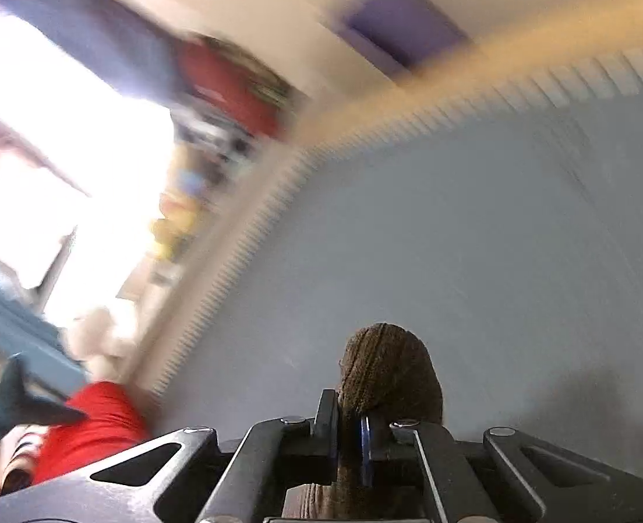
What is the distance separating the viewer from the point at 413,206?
1.893 ft

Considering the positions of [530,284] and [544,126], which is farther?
[544,126]

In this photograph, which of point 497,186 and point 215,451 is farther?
point 497,186

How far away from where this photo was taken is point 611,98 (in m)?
0.35

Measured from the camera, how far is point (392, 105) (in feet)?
2.58

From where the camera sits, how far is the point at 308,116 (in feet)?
4.30

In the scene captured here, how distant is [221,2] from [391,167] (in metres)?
0.95

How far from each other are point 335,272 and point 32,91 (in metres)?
1.99

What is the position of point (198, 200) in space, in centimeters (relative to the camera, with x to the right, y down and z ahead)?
(-40.7, -20.5, 138.6)

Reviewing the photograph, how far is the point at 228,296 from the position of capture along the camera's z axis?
115.4 cm

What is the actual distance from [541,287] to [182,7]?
57.08 inches

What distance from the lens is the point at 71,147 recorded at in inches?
70.54

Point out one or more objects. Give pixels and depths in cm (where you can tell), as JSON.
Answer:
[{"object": "bright window", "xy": [35, 153]}, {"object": "pants", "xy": [391, 368], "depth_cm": 12.7}, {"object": "mattress", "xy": [589, 258], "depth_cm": 28.5}]

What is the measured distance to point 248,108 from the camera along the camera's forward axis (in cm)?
126.1

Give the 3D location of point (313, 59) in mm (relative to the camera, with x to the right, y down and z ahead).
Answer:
(-35, -654, 1285)

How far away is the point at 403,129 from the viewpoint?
79.4 centimetres

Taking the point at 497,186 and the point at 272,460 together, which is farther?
the point at 497,186

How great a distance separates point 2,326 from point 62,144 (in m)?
0.90
